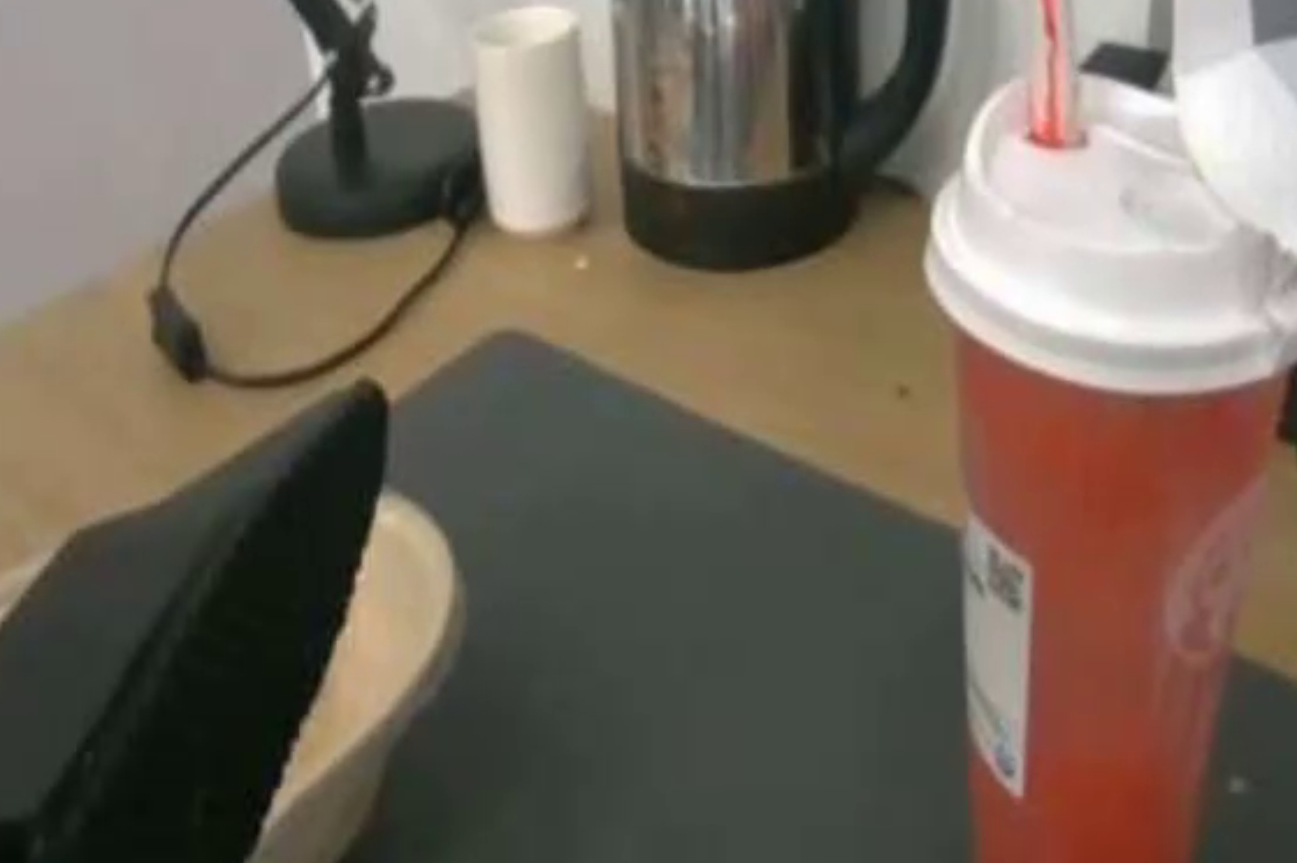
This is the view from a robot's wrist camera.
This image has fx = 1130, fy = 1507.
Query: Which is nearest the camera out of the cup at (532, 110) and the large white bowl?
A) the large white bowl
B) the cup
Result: A
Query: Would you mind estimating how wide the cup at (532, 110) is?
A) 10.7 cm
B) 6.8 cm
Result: B
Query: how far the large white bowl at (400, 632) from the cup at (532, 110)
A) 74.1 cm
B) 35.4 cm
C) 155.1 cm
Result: B
